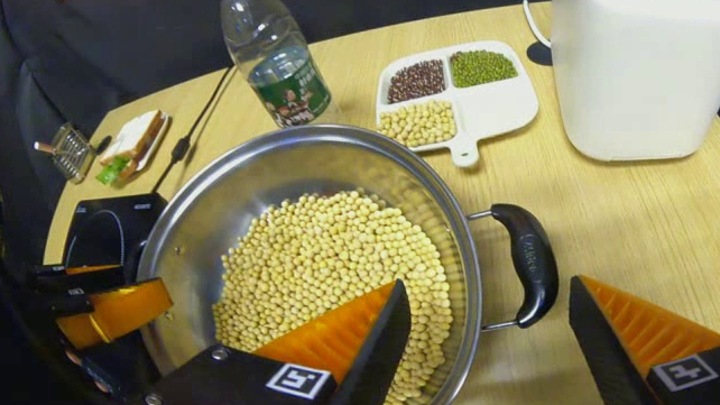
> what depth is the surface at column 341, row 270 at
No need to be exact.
Approximately 26 centimetres.
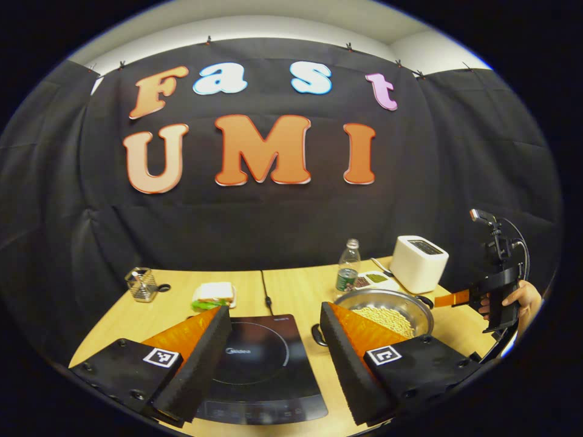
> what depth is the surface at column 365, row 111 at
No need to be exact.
Approximately 66 centimetres.
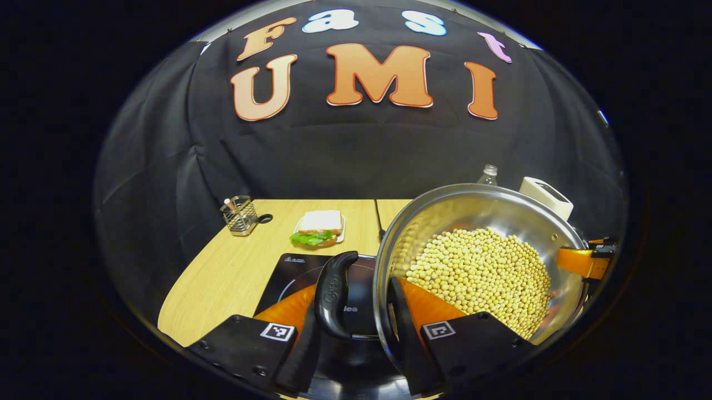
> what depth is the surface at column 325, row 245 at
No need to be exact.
Approximately 42 centimetres.
